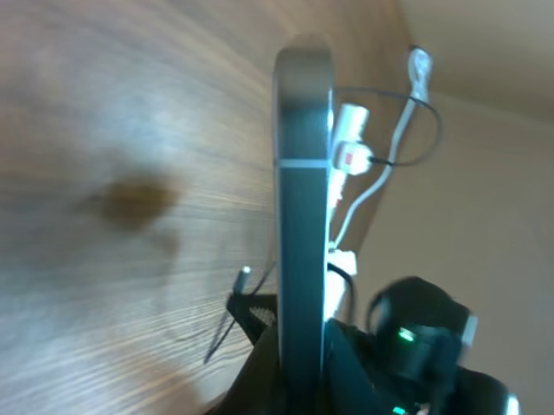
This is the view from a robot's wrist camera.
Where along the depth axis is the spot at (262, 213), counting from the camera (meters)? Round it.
0.52 meters.
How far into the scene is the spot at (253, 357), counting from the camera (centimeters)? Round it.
7 centimeters.
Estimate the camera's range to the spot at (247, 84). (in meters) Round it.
0.40 meters.
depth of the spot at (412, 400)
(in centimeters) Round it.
31 centimeters.
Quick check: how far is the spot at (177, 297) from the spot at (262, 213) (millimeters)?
158 millimeters.
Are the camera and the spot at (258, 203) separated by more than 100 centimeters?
No.
